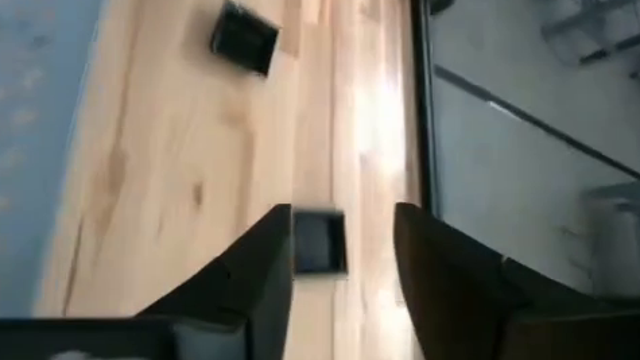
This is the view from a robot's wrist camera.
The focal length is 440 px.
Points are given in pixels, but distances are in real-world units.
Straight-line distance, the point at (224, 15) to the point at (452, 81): 1.98 metres.
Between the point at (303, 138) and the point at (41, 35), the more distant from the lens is the point at (303, 138).
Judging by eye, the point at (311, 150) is 0.45 metres from the camera.
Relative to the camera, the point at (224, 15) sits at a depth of 0.41 metres.
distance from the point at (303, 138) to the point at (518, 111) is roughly 2.37 metres
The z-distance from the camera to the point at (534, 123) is 2.56 metres.
